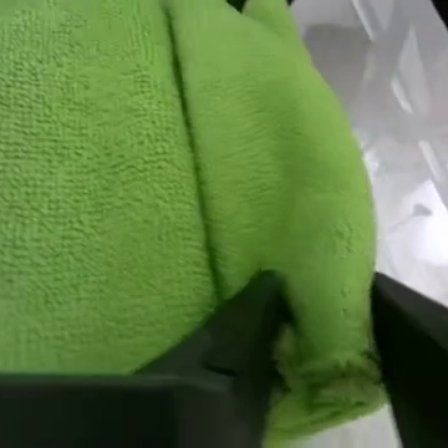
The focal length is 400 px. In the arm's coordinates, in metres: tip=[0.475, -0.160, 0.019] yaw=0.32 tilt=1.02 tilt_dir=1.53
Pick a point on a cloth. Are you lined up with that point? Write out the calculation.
Cloth: pixel (122, 157)
Where the gripper would land if lowered straight down: (321, 297)
Error right in the picture ~ -0.057 m
Error up in the picture ~ 0.028 m
Picture right, in the arm's axes = (cos(yaw), sin(yaw)) = (cos(0.32), sin(0.32)) = (0.949, 0.315)
Picture up, in the arm's axes = (-sin(yaw), cos(yaw)) = (-0.315, 0.949)
Move = error right * picture right + error up * picture up = -0.057 * (0.949, 0.315) + 0.028 * (-0.315, 0.949) = (-0.063, 0.009) m
Target = tip + move = (0.475, -0.160) + (-0.063, 0.009) = (0.412, -0.151) m
Distance to move = sqrt((-0.063)**2 + 0.009**2) = 0.064 m
Lined up (within 0.02 m)? 0.064 >= 0.02, so no
